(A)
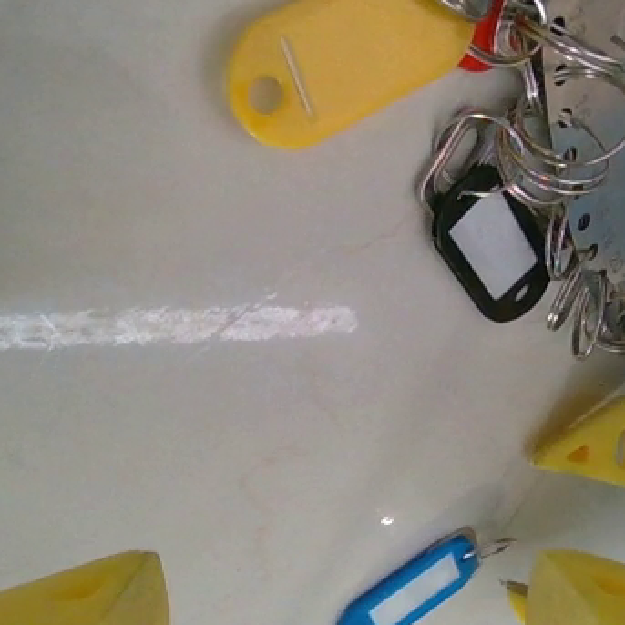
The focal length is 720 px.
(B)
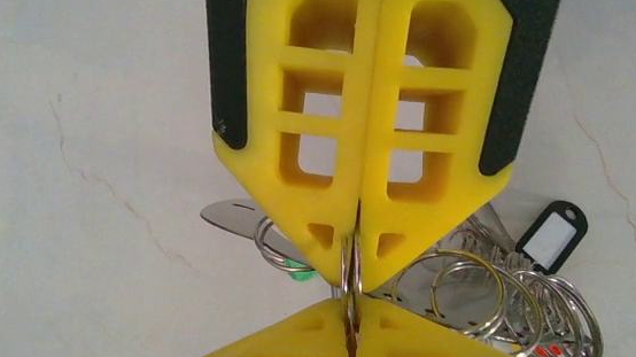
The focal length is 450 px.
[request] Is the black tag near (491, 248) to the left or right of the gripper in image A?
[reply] Right.
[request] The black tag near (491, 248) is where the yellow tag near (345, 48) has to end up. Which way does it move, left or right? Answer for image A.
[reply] Right.
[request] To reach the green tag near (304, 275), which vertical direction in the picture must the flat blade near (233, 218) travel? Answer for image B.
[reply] Down.
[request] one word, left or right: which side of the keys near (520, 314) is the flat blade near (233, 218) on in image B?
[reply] Left.
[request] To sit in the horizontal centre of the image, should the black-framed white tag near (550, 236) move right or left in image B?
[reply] Left.
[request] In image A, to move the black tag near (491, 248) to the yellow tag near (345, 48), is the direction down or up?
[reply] Up.
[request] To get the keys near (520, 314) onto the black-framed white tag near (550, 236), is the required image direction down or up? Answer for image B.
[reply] Up.
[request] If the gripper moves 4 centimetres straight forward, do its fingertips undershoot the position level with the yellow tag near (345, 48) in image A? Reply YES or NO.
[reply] YES.
